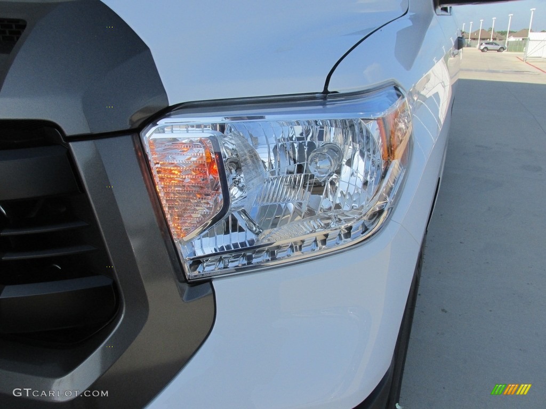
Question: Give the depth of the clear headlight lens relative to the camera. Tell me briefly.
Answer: In this image, the depth of the clear headlight lens is roughly 111.0 cm.

